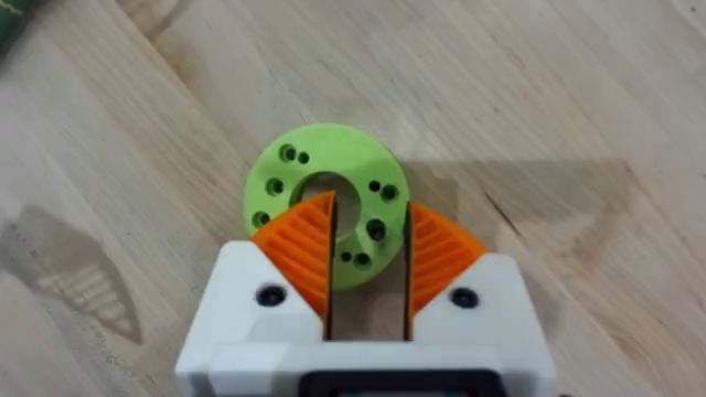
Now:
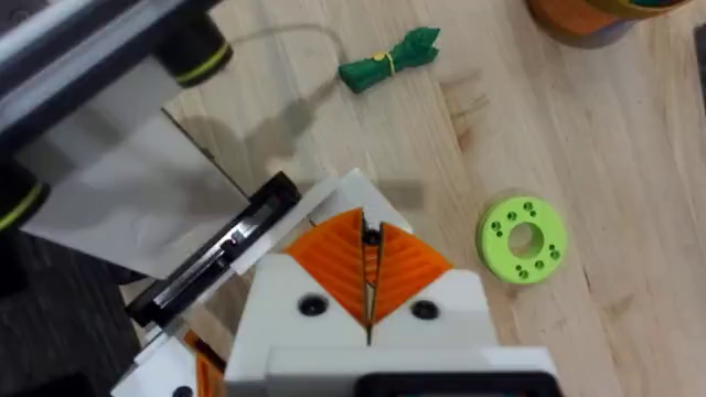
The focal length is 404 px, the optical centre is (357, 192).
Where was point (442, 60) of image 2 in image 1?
out of view
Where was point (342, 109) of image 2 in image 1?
out of view
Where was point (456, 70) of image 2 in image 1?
out of view
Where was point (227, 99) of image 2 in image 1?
out of view
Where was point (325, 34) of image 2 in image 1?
out of view
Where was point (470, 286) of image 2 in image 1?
on the gripper
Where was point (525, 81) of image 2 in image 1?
out of view
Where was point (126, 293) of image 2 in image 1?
out of view
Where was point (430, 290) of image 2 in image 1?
on the gripper
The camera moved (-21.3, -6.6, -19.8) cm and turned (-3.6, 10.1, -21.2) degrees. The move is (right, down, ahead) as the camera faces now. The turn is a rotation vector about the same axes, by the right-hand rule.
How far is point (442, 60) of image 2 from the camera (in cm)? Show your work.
Same point in image 1: out of view, so can't triangulate
Depth ≈ 41.4 cm
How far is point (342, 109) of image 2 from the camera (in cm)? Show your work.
Same point in image 1: out of view, so can't triangulate
Depth ≈ 40.4 cm
